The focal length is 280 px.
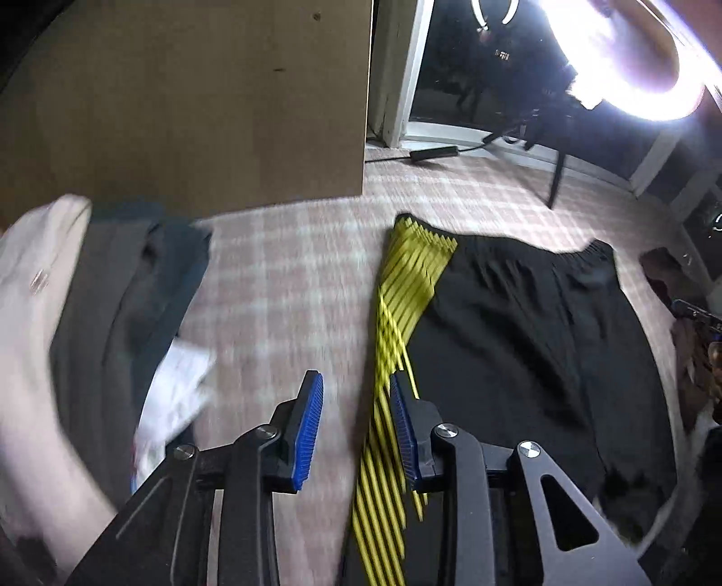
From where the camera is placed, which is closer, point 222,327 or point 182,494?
point 182,494

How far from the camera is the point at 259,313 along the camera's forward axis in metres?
0.217

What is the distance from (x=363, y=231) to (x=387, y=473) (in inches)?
8.40

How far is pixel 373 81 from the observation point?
0.301 meters

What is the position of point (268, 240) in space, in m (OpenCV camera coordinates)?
(-0.086, -0.061, 0.253)

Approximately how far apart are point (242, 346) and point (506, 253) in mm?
268

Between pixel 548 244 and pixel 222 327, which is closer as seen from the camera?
pixel 222 327

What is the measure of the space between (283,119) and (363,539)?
36.3cm

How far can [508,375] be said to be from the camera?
20.5 cm

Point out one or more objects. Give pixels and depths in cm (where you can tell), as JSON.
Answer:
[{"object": "bright ring light", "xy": [632, 59]}, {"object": "yellow striped side panel", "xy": [397, 293], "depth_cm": 22.9}, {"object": "wooden panel", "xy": [190, 99], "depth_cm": 17.3}]

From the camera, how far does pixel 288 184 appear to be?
283 mm

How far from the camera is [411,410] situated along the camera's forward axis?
89 millimetres

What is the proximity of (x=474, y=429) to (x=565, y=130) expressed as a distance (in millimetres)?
444

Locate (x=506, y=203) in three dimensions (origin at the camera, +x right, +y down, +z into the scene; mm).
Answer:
(198, -134, 314)

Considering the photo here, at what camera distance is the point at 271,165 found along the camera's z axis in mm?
258

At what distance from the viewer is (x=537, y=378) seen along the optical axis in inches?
8.02

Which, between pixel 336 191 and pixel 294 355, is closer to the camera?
pixel 294 355

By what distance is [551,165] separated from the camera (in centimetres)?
40.3
